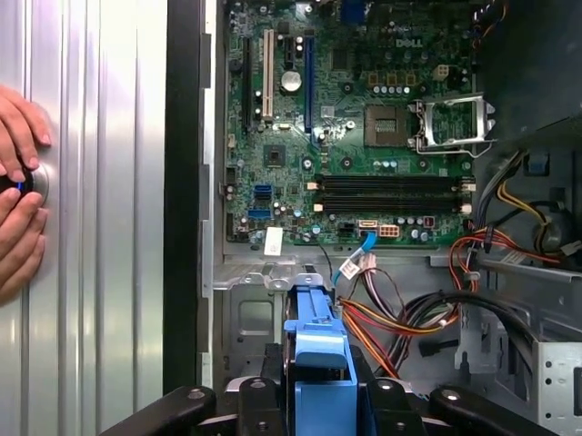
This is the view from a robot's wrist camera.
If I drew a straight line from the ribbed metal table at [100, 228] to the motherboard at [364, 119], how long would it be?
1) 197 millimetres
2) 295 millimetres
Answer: 2) 295 millimetres
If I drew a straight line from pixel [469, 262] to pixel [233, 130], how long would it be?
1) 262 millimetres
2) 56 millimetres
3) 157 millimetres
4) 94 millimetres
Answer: 1) 262 millimetres
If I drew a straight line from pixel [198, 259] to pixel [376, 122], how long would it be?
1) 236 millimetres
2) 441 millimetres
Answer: 1) 236 millimetres
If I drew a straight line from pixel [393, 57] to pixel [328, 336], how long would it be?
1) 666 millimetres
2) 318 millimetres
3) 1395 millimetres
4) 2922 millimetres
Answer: 2) 318 millimetres
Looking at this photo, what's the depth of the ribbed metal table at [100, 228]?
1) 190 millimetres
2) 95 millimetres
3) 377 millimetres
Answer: 3) 377 millimetres
